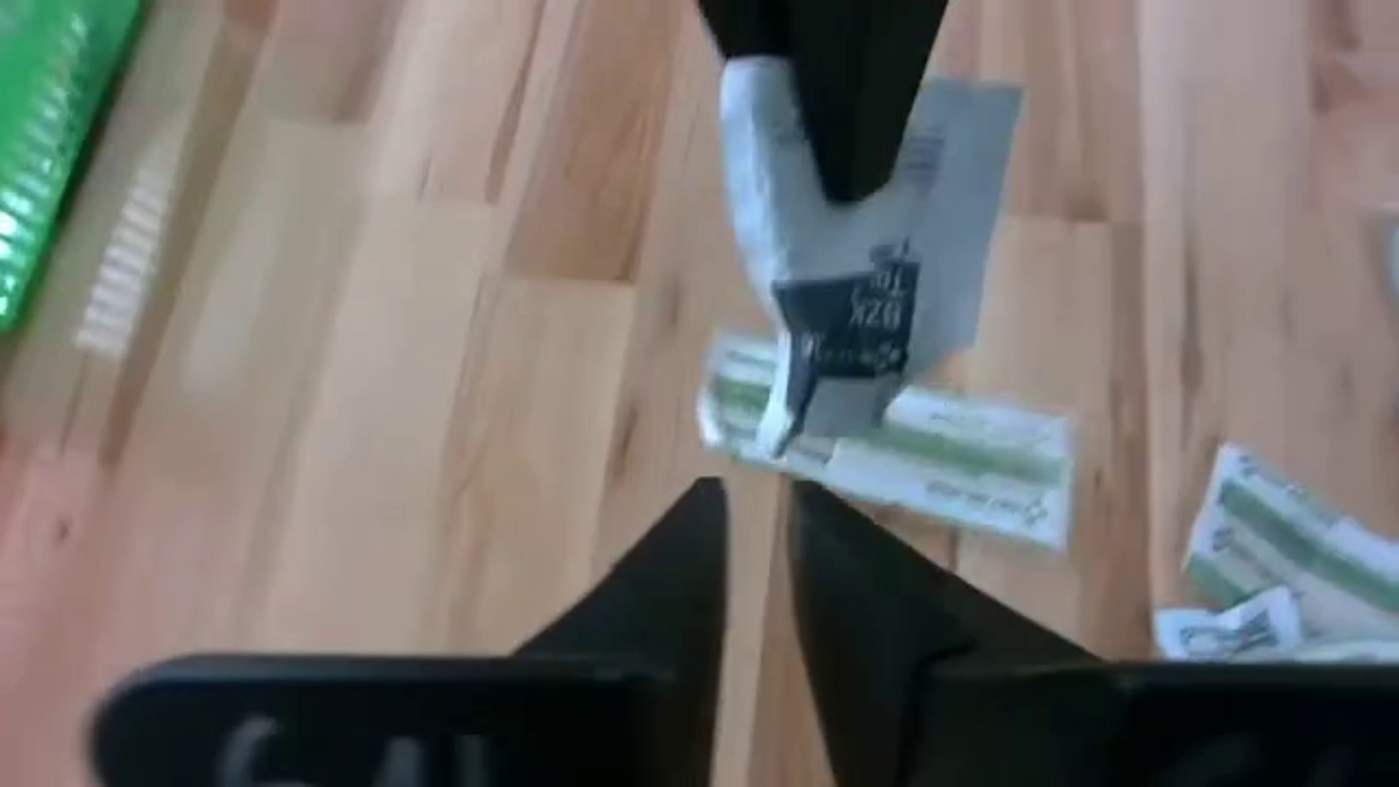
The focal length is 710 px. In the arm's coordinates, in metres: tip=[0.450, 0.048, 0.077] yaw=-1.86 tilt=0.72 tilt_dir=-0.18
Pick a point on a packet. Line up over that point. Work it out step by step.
Packet: pixel (842, 348)
Where the gripper would land: (772, 574)
Gap right in the picture: about 0.011 m
Gap up in the picture: about 0.021 m
Picture right, in the arm's axes = (cos(yaw), sin(yaw)) = (cos(-1.86), sin(-1.86)) = (-0.285, -0.958)
Picture up, in the arm's axes = (-sin(yaw), cos(yaw)) = (0.958, -0.285)
Move = gap right * picture right + gap up * picture up = 0.011 * (-0.285, -0.958) + 0.021 * (0.958, -0.285) = (0.017, -0.017) m
Goal = tip + move = (0.450, 0.048) + (0.017, -0.017) = (0.467, 0.031) m
Length of the move = sqrt(0.017^2 + (-0.017)^2) = 0.024 m
Lined up to begin with (within 0.02 m)? 0.024 >= 0.02, so no
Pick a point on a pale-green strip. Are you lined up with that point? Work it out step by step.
Pale-green strip: pixel (919, 447)
Where the gripper would land: (772, 574)
Gap right in the picture: about 0.037 m
Gap up in the picture: about 0.030 m
Picture right, in the arm's axes = (cos(yaw), sin(yaw)) = (cos(-1.86), sin(-1.86)) = (-0.285, -0.958)
Picture up, in the arm's axes = (-sin(yaw), cos(yaw)) = (0.958, -0.285)
Move = gap right * picture right + gap up * picture up = 0.037 * (-0.285, -0.958) + 0.030 * (0.958, -0.285) = (0.018, -0.044) m
Goal = tip + move = (0.450, 0.048) + (0.018, -0.044) = (0.468, 0.004) m
Length of the move = sqrt(0.018^2 + (-0.044)^2) = 0.048 m
Lined up (within 0.02 m)? 0.048 >= 0.02, so no
